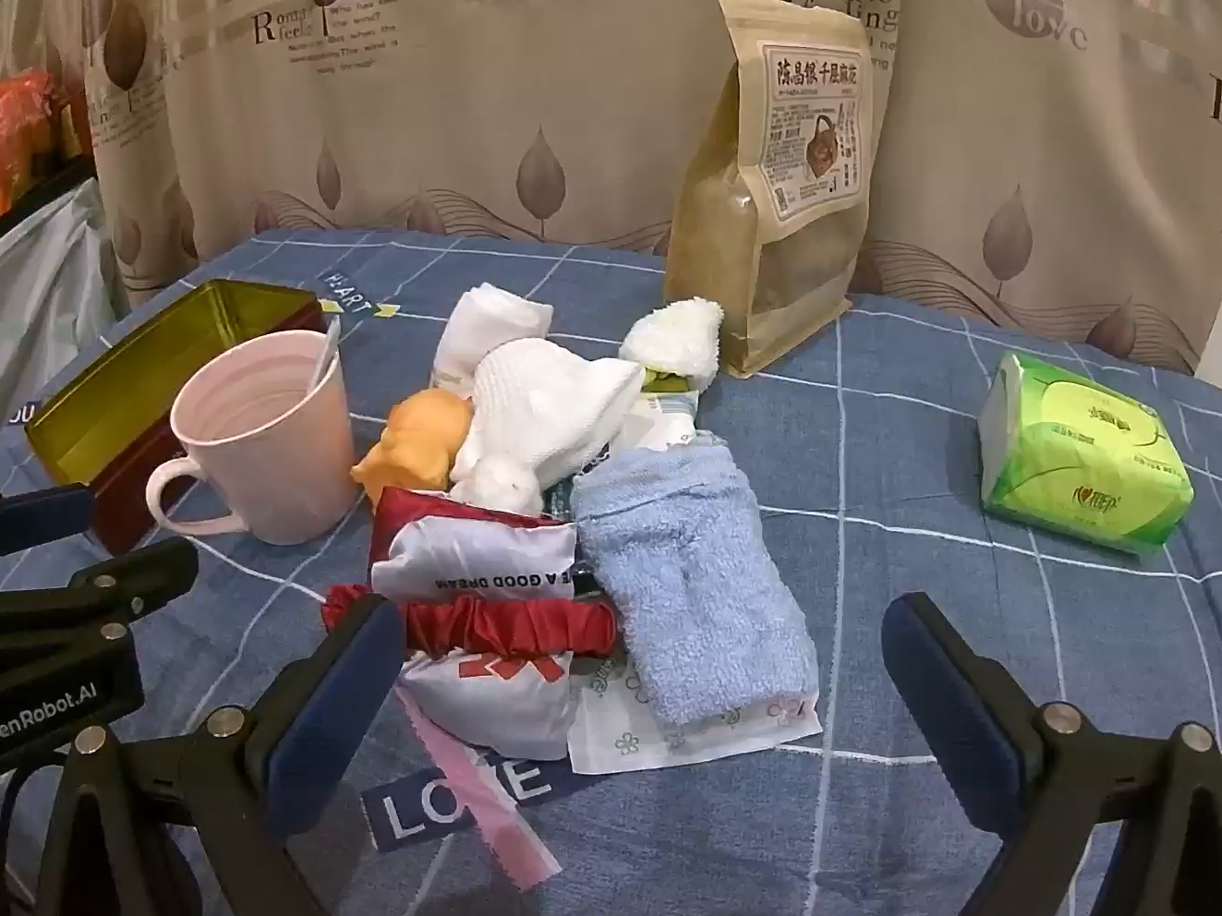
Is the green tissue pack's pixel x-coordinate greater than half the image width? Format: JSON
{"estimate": "yes"}
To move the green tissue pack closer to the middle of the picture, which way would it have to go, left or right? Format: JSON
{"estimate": "left"}
